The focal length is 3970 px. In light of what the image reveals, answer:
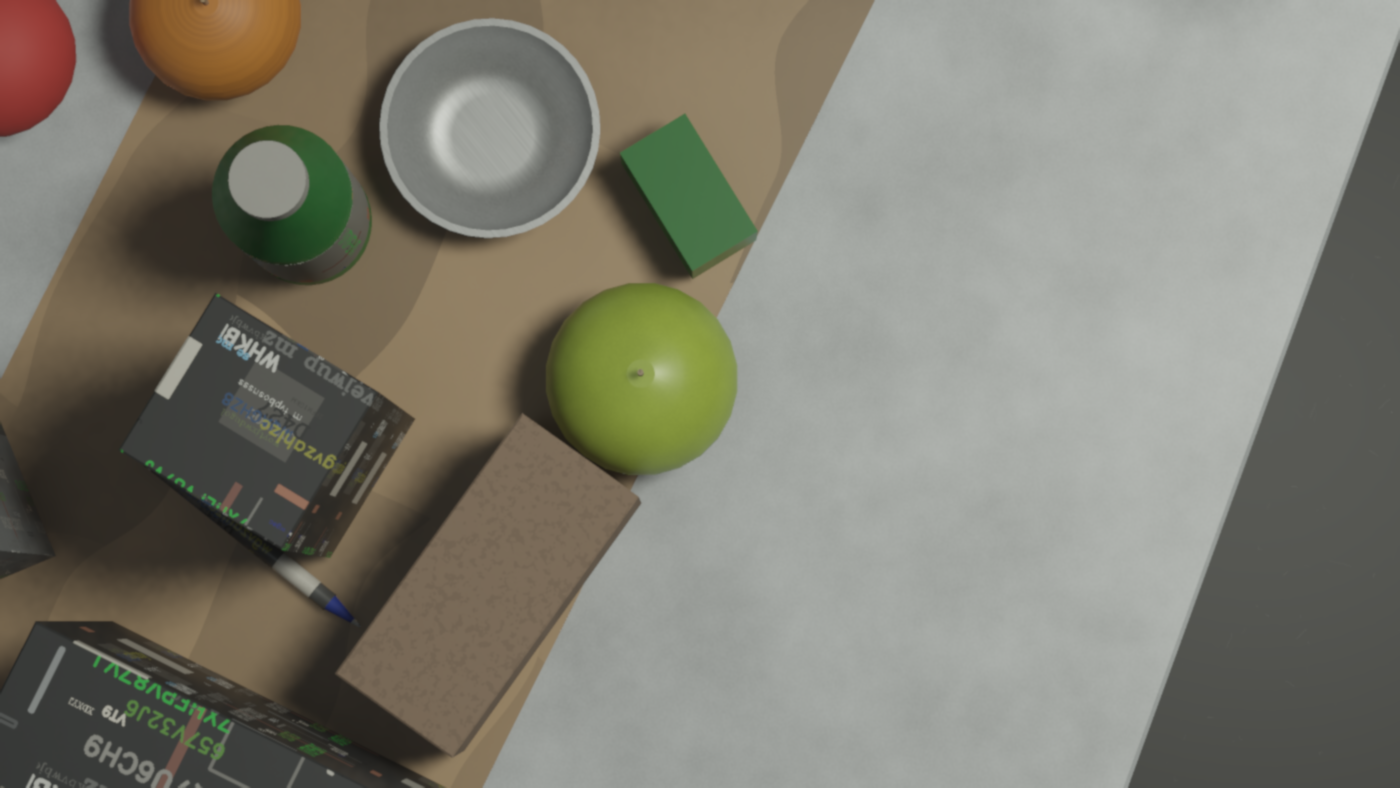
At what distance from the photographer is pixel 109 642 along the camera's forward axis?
1572 mm

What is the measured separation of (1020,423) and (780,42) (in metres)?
0.194

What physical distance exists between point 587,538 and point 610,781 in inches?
5.38

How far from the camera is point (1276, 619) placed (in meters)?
2.428

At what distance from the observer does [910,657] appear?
1.699m

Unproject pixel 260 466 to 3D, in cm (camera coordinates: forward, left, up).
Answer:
(149.9, 16.6, -2.7)

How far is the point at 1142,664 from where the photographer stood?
1.699 m

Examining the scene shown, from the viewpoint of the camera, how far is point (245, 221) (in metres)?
1.571

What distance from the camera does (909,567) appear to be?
170.1 cm

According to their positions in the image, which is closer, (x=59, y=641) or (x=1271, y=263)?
(x=59, y=641)

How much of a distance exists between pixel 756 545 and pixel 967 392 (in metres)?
0.112

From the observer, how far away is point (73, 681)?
1495 millimetres

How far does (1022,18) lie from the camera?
1.714m

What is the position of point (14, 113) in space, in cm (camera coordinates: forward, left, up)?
(166.1, 28.7, 11.7)

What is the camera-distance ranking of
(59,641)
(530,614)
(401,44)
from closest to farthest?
(59,641)
(530,614)
(401,44)

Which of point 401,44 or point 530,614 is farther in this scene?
point 401,44

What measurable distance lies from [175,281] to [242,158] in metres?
0.175
